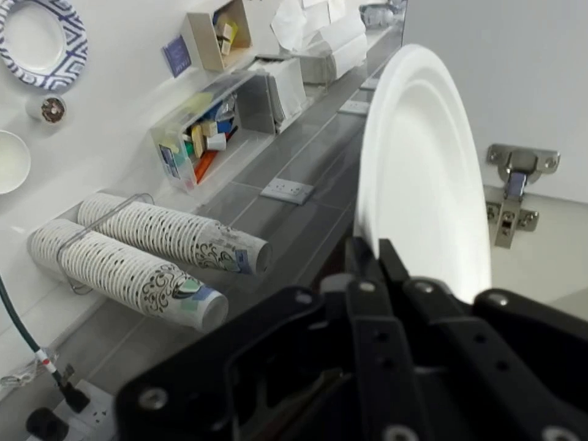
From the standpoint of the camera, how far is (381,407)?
0.245 ft

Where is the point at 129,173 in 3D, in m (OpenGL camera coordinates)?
(-0.351, 0.100, -0.953)

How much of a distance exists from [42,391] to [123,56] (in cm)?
61.5

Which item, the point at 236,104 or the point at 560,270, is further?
the point at 236,104

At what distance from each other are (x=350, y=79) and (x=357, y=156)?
0.49 metres

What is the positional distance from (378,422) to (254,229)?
0.89 m

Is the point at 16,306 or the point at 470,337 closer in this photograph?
the point at 470,337

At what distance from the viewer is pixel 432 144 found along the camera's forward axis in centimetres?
24.7

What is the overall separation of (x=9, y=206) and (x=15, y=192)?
0.083 feet

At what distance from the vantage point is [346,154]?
3.764 ft

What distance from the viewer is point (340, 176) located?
1.07 m

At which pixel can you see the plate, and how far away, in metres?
(423,171), 0.241 metres

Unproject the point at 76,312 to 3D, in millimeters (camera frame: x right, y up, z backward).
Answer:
(-401, -169, -820)

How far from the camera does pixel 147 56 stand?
0.92m

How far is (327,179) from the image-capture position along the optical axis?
42.07 inches

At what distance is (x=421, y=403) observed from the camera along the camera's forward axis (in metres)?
0.08

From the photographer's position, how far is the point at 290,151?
3.926 feet

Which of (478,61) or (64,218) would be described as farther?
(64,218)
